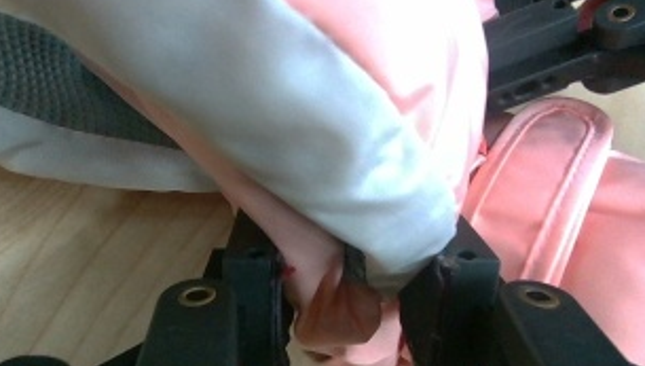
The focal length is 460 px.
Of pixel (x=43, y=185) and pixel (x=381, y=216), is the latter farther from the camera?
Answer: No.
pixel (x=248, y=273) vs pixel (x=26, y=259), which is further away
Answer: pixel (x=26, y=259)
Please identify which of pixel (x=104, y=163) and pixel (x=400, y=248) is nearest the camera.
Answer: pixel (x=400, y=248)
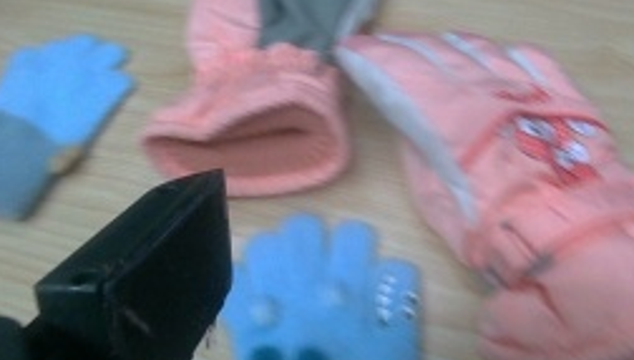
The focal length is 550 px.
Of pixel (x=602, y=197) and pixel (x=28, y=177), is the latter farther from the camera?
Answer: Yes.
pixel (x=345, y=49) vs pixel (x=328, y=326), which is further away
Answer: pixel (x=345, y=49)
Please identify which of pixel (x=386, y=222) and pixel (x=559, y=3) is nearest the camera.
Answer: pixel (x=386, y=222)
